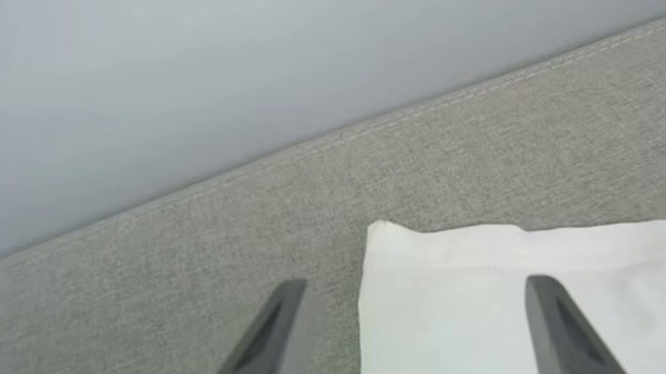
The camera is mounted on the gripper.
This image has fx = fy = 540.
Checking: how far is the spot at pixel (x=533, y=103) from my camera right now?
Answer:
I'd estimate 24cm.
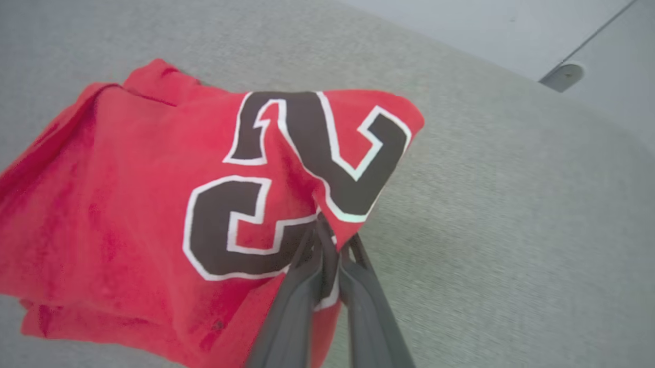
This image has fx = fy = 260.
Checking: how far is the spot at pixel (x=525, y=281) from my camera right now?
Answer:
I'd estimate 19cm.
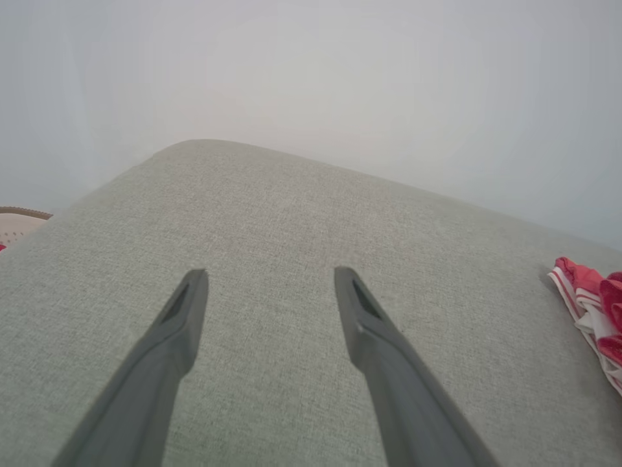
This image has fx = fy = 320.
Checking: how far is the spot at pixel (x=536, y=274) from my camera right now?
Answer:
I'd estimate 32cm.
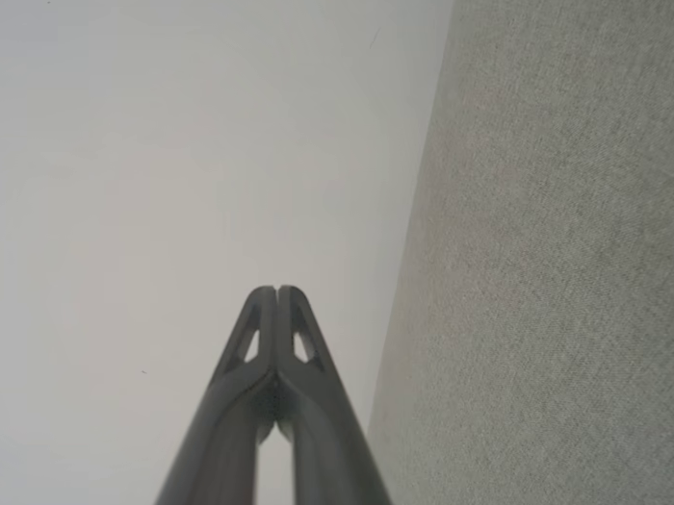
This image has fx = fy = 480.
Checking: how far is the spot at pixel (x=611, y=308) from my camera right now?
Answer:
I'd estimate 18cm.
